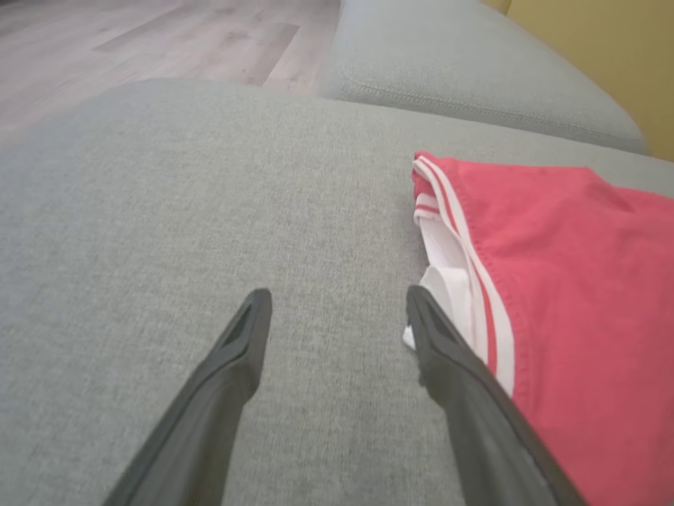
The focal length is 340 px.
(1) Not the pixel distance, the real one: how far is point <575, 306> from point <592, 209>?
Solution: 5.8 centimetres
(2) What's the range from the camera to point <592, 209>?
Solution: 17.4 centimetres
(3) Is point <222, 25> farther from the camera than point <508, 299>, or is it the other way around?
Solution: point <222, 25>
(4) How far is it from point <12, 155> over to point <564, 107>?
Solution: 69.3 centimetres
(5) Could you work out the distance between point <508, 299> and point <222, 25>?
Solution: 223.0 centimetres
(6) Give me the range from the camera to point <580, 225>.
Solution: 16.8 centimetres
